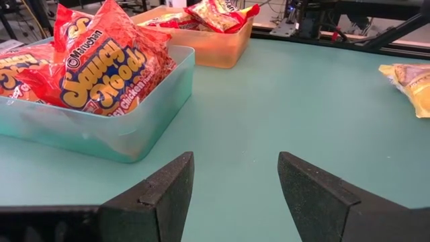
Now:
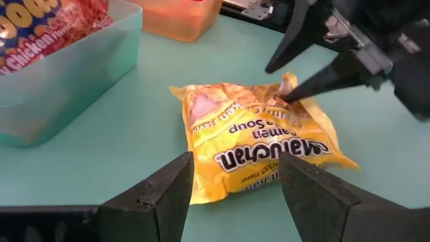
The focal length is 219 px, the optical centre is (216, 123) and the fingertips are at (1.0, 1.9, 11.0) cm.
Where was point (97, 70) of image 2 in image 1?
[169, 102]
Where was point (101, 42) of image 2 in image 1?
[172, 81]
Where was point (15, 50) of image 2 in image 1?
[124, 96]
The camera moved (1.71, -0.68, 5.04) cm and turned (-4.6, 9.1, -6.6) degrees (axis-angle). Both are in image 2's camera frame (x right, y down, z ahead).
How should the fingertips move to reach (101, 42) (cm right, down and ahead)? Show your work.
Same point in image 1: (172, 81)
Lens distortion: small
Without the rotation = (172, 81) rotated by (4.6, -9.1, 6.6) degrees = (140, 53)
Shift in x = 140 − 101 = 39 px
Pixels from centre = 140 − 216 = -76 px
Depth = (focal length × move right − pixels from centre × move ahead) / shift = (219 × 1.71 − (-76) × 5.04) / 39 = (374.49 − (-383.04)) / 39 = 757.53 / 39 = 19.4 cm
Right of the camera ≈ -10.4 cm
Down from the camera ≈ -7.2 cm
From the fingertips = (right, down, depth) − fingertips = (-10.4, -7.2, 19.4) − (1.0, 1.9, 11.0) = (-11.4, -9.1, 8.4) cm
Between the fingers? no
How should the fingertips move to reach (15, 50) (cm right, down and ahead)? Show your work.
Same point in image 1: (124, 96)
Lens distortion: small
Without the rotation = (124, 96) rotated by (4.6, -9.1, 6.6) degrees = (83, 61)
Shift in x = 83 − 15 = 68 px
Pixels from centre = 83 − 216 = -133 px
Depth = (focal length × move right − pixels from centre × move ahead) / shift = (219 × 1.71 − (-133) × 5.04) / 68 = (374.49 − (-670.32)) / 68 = 1044.81 / 68 = 15.4 cm
Right of the camera ≈ -14.4 cm
Down from the camera ≈ -5.1 cm
From the fingertips = (right, down, depth) − fingertips = (-14.4, -5.1, 15.4) − (1.0, 1.9, 11.0) = (-15.4, -7.0, 4.4) cm
Between the fingers? no
